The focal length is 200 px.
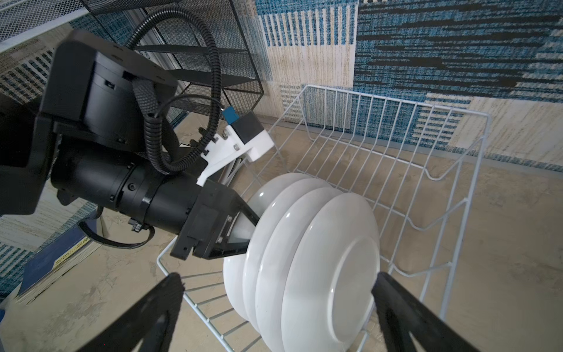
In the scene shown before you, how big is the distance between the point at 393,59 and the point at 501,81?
16.4 cm

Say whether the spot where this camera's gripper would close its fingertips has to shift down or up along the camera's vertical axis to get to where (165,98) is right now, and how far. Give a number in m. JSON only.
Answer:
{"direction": "up", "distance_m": 0.104}

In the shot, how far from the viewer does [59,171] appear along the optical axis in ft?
0.473

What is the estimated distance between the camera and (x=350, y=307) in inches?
8.11

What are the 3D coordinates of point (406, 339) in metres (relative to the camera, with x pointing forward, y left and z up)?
(0.078, -0.050, -0.061)

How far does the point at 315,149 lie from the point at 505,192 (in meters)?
0.349

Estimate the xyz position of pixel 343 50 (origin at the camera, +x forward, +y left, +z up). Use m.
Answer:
(0.403, -0.133, 0.234)

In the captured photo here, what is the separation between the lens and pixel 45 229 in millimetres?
552

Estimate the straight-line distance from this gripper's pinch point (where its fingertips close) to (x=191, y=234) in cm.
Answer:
9.5

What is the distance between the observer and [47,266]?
469 millimetres

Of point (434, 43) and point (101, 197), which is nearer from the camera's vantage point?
point (101, 197)

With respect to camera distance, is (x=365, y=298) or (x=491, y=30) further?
(x=491, y=30)

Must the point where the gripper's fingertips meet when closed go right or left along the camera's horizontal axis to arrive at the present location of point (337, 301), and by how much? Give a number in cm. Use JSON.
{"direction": "right", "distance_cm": 5.7}

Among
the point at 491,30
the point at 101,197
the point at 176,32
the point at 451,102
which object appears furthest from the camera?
the point at 176,32

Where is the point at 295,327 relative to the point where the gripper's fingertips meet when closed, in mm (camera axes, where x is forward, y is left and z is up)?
(82, -16, -78)

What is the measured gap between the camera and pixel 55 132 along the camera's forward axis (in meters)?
0.126

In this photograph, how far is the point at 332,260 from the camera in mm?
189

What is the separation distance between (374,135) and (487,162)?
215 mm

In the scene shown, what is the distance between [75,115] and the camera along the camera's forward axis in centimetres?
12.7

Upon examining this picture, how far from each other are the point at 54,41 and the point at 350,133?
30.28 inches

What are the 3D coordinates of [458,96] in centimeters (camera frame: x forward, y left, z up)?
(36.0, -32.8, 13.2)

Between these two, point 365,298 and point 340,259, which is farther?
point 365,298

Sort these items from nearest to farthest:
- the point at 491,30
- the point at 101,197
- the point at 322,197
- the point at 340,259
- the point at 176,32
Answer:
the point at 101,197 < the point at 340,259 < the point at 322,197 < the point at 491,30 < the point at 176,32

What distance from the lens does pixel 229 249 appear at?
19.7 centimetres

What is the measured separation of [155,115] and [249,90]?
1.562 feet

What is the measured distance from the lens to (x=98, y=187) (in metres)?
0.151

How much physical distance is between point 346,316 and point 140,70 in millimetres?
269
